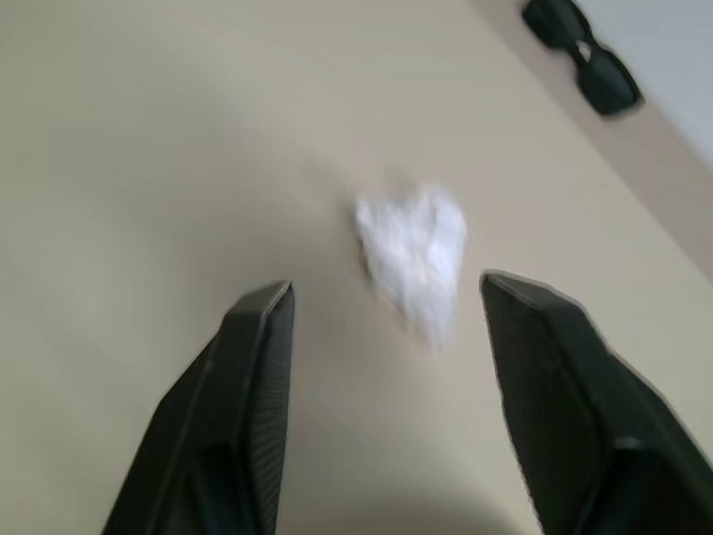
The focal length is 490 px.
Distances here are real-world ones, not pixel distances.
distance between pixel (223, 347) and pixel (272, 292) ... 2cm
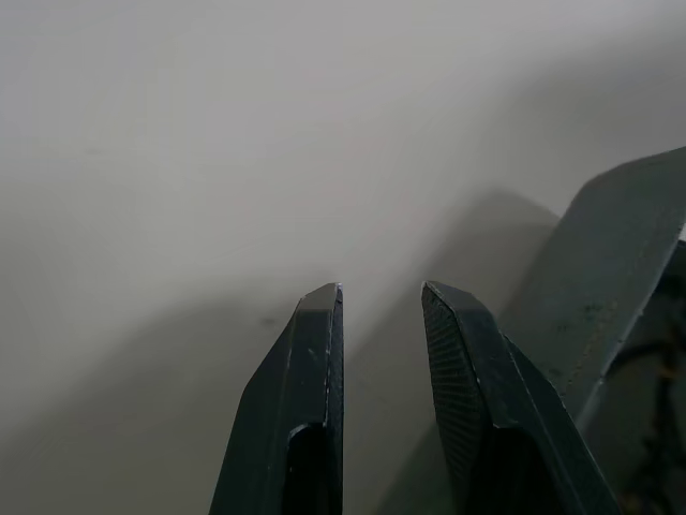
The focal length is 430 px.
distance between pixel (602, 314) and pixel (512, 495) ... 4cm
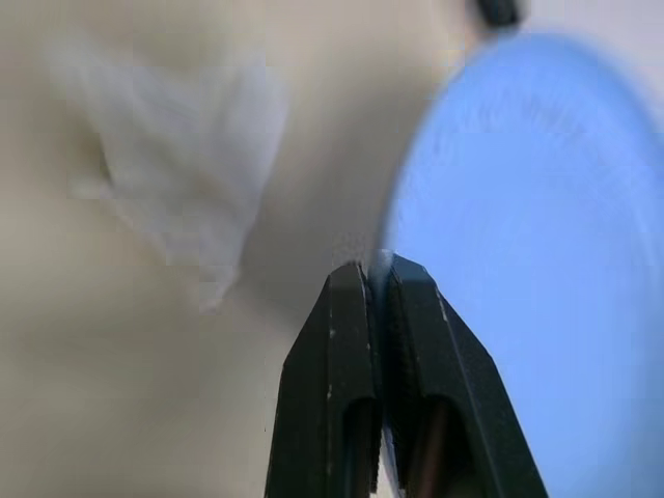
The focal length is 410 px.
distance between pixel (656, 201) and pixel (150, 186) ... 22cm
